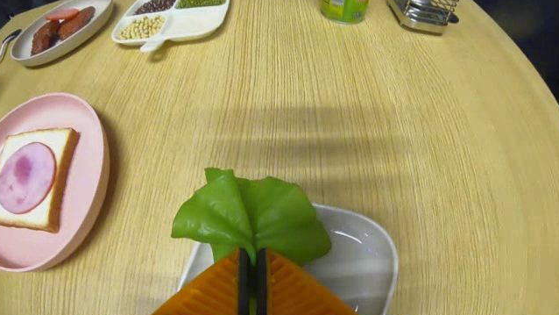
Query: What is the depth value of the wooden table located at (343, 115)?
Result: Somewhere near 25.5 cm.
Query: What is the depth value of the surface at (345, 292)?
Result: Somewhere near 17.6 cm.
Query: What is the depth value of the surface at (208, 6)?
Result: Somewhere near 32.2 cm.
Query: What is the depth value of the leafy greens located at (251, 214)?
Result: Somewhere near 15.6 cm.
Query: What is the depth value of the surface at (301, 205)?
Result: Somewhere near 16.4 cm.
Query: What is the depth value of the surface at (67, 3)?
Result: Somewhere near 35.5 cm.
